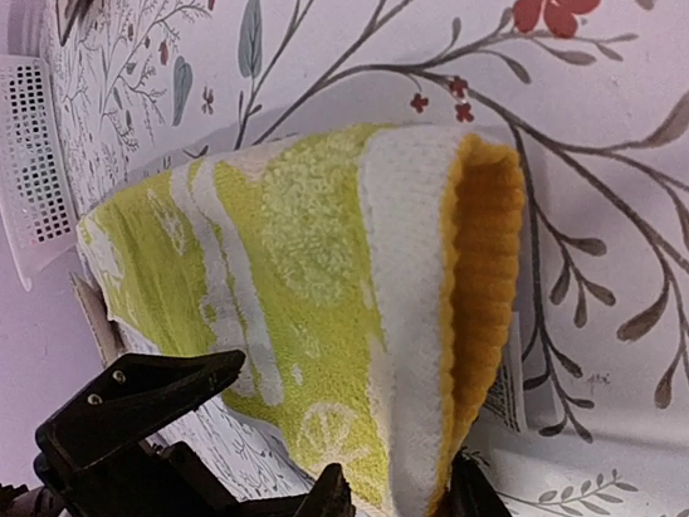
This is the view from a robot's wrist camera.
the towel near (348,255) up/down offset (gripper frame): 5 cm up
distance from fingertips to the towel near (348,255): 5 cm
